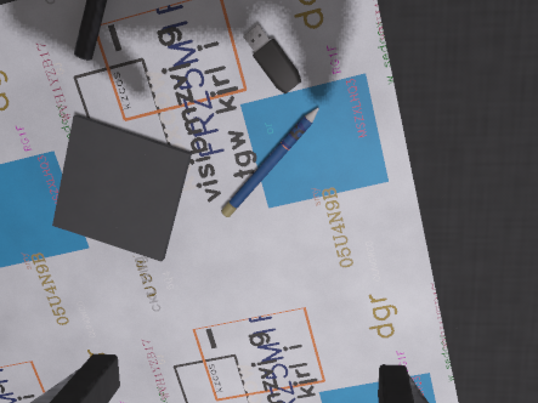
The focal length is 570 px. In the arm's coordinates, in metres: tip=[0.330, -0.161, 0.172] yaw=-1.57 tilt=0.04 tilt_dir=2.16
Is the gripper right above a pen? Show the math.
Pen: at (269, 163)
Where the gripper would land: (311, 199)
Gap right in the picture ~ -0.027 m
Gap up in the picture ~ 0.025 m
Picture right, in the arm's axes = (cos(yaw), sin(yaw)) = (cos(-1.57), sin(-1.57)) = (0.001, -1.000)
Picture up, in the arm's axes = (-sin(yaw), cos(yaw)) = (1.000, 0.001)
Move = gap right * picture right + gap up * picture up = -0.027 * (0.001, -1.000) + 0.025 * (1.000, 0.001) = (0.025, 0.027) m
Target = tip + move = (0.330, -0.161) + (0.025, 0.027) = (0.355, -0.134) m
Length of the move = sqrt(0.025**2 + 0.027**2) = 0.037 m
Lined up (within 0.02 m)? 0.037 >= 0.02, so no
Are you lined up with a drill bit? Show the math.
Drill bit: at (96, 0)
Where the gripper would land: (311, 199)
Gap right in the picture ~ -0.129 m
Gap up in the picture ~ 0.120 m
Picture right, in the arm's axes = (cos(yaw), sin(yaw)) = (cos(-1.57), sin(-1.57)) = (0.001, -1.000)
Picture up, in the arm's axes = (-sin(yaw), cos(yaw)) = (1.000, 0.001)
Move = gap right * picture right + gap up * picture up = -0.129 * (0.001, -1.000) + 0.120 * (1.000, 0.001) = (0.120, 0.129) m
Target = tip + move = (0.330, -0.161) + (0.120, 0.129) = (0.450, -0.032) m
Length of the move = sqrt(0.120**2 + 0.129**2) = 0.176 m
Lined up (within 0.02 m)? 0.176 >= 0.02, so no
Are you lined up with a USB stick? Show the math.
USB stick: at (272, 60)
Where the gripper would land: (311, 199)
Gap right in the picture ~ -0.024 m
Gap up in the picture ~ 0.088 m
Picture right, in the arm's axes = (cos(yaw), sin(yaw)) = (cos(-1.57), sin(-1.57)) = (0.001, -1.000)
Picture up, in the arm's axes = (-sin(yaw), cos(yaw)) = (1.000, 0.001)
Move = gap right * picture right + gap up * picture up = -0.024 * (0.001, -1.000) + 0.088 * (1.000, 0.001) = (0.088, 0.024) m
Target = tip + move = (0.330, -0.161) + (0.088, 0.024) = (0.418, -0.137) m
Length of the move = sqrt(0.088**2 + 0.024**2) = 0.091 m
Lined up (within 0.02 m)? 0.091 >= 0.02, so no
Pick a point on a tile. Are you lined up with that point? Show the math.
Tile: at (120, 187)
Where the gripper would land: (311, 199)
Gap right in the picture ~ -0.125 m
Gap up in the picture ~ 0.006 m
Picture right, in the arm's axes = (cos(yaw), sin(yaw)) = (cos(-1.57), sin(-1.57)) = (0.001, -1.000)
Picture up, in the arm's axes = (-sin(yaw), cos(yaw)) = (1.000, 0.001)
Move = gap right * picture right + gap up * picture up = -0.125 * (0.001, -1.000) + 0.006 * (1.000, 0.001) = (0.006, 0.125) m
Target = tip + move = (0.330, -0.161) + (0.006, 0.125) = (0.336, -0.036) m
Length of the move = sqrt(0.006**2 + 0.125**2) = 0.125 m
Lined up (within 0.02 m)? 0.125 >= 0.02, so no
